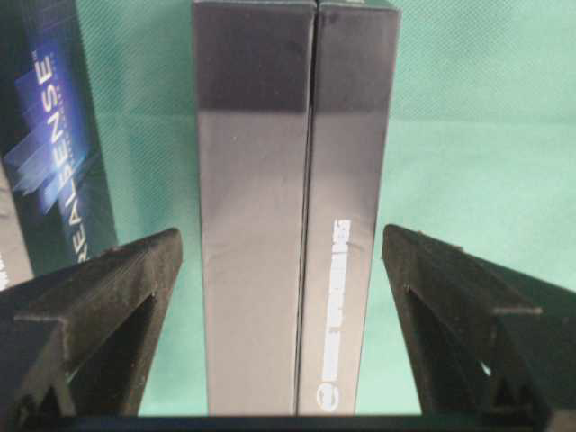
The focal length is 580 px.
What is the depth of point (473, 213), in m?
0.271
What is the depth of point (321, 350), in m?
0.181
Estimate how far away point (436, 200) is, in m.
0.268
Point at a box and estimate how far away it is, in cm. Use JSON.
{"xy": [356, 33], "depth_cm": 14.0}
